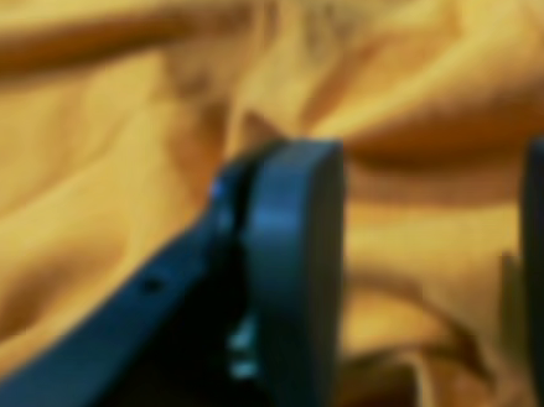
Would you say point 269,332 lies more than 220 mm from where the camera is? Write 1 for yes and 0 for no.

0

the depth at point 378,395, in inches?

6.5 in

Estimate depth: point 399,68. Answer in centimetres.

17.3 cm

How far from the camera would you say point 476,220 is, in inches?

6.3 in

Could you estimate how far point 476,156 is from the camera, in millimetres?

162 mm

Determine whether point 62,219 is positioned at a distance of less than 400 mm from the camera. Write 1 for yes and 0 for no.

1

